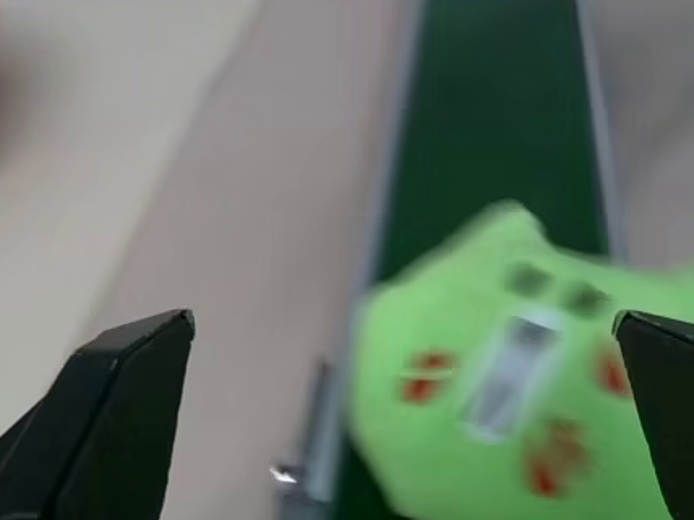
**Looking at this photo, what's the depth of the point at (200, 117) (centimeters)?**
40.0

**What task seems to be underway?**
The gripper seems to be moving to pick up or place a bright green item on a dark green belt-like strip.

**From the camera, how far is the point at (660, 465) (centimeters)?**
8.9

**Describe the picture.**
Two dark gripper fingers are near a bright green item with red and dark marks, which lies on a dark green strip resembling a conveyor belt.

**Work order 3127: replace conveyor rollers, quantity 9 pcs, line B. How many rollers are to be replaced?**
The work order calls for 9 rollers to be replaced.

**Distance of the point near (535, 436) from the lens (centimeters)?**
13.4

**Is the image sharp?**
No, the picture is noticeably blurry.

**If you measured from the camera, would the point at (636, 328) or the point at (449, 344) be closer?**
point at (636, 328)

